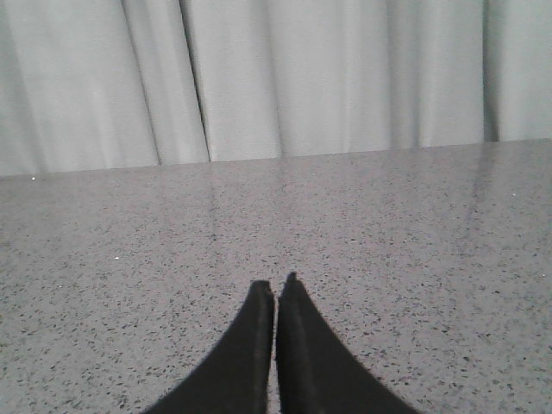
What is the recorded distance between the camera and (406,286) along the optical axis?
29.4cm

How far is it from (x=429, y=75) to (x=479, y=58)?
0.07 meters

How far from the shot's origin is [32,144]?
61.2cm

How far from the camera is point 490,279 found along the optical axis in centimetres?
29.6

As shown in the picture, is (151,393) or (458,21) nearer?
(151,393)

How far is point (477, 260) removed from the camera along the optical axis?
1.049 ft

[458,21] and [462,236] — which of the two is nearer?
[462,236]

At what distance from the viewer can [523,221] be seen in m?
0.38

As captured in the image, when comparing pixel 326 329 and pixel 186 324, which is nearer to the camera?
pixel 326 329

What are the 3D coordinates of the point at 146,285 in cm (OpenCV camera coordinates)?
(-9.6, 7.1, 31.5)

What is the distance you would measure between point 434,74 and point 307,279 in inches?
15.31

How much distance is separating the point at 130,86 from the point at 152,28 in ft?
0.27

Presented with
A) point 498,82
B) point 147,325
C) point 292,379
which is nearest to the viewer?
point 292,379

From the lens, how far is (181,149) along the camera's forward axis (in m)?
0.61

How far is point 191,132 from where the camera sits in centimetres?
59.6

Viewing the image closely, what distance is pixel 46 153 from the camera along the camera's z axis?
24.27 inches

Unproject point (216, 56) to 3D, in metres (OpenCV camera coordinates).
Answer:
(-0.080, -0.175, 0.562)

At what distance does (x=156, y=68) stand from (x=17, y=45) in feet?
0.61

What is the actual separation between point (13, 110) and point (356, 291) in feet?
1.80

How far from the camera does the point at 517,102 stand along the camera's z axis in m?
0.60

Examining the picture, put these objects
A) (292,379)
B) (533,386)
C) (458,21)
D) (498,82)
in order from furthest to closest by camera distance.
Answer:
(498,82), (458,21), (533,386), (292,379)

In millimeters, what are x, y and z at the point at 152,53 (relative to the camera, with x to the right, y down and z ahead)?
(-166, -182, 570)

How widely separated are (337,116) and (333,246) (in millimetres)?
292
